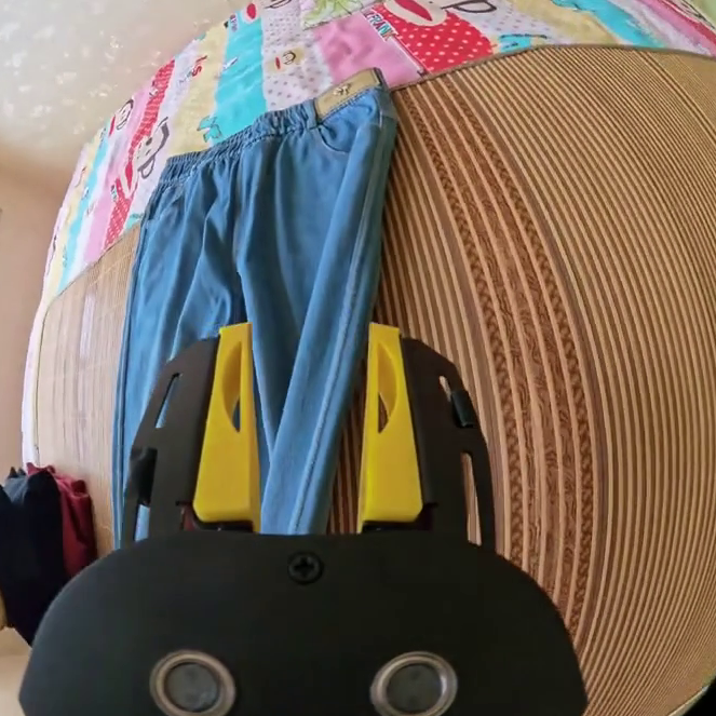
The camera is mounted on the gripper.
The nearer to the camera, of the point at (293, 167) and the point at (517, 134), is the point at (517, 134).
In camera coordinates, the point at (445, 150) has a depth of 0.22 m.
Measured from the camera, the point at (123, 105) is 0.61 m away.
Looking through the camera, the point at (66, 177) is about 0.80 m away.
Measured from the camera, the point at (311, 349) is 0.21 m away.
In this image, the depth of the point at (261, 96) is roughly 0.34 m.
